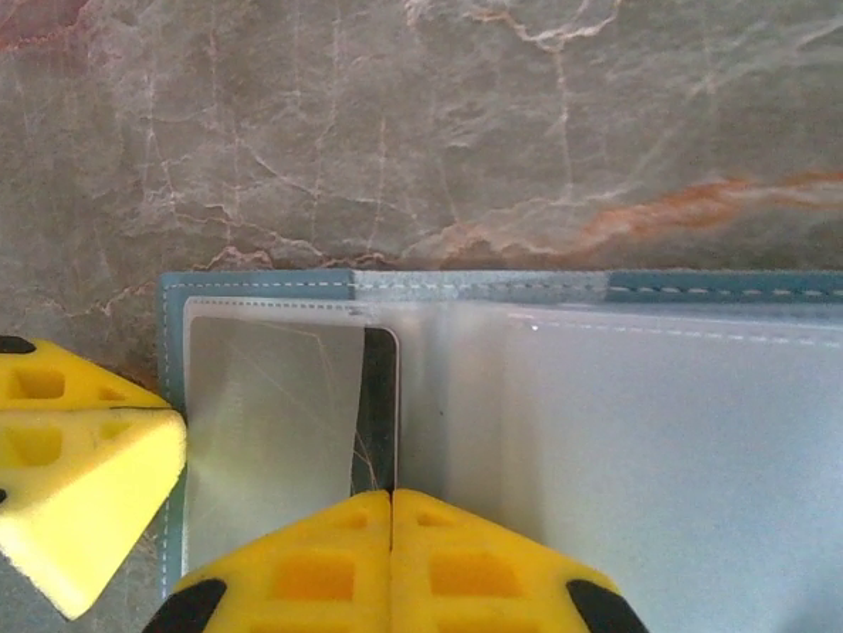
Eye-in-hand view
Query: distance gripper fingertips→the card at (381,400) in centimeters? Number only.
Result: 2.0
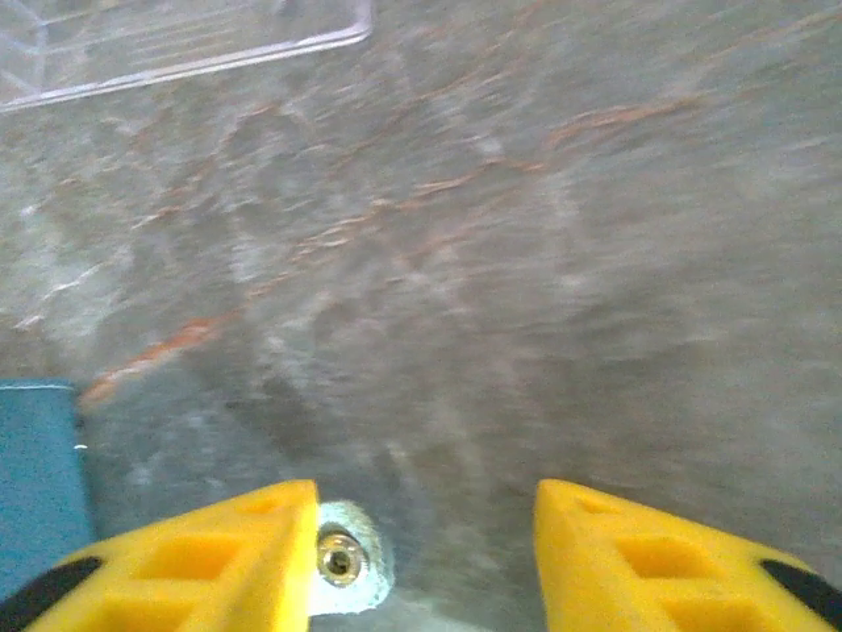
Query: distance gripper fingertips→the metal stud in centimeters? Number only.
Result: 2.8
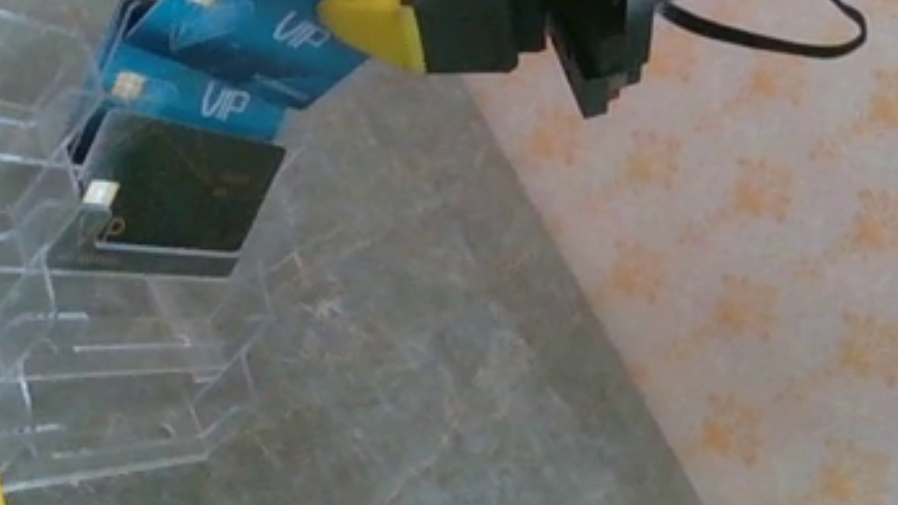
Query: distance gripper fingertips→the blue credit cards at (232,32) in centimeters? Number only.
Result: 26.0
